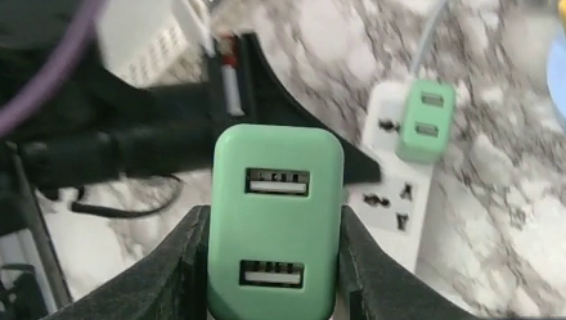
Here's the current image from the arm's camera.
Measured from the camera, the point at <423, 140> is 13.0 inches away.
From the look of it, the strip at <398, 186> is 14.1 inches from the camera.
A string stretched from the strip at <398, 186> to the point at <340, 229> would measure 9.9 inches.
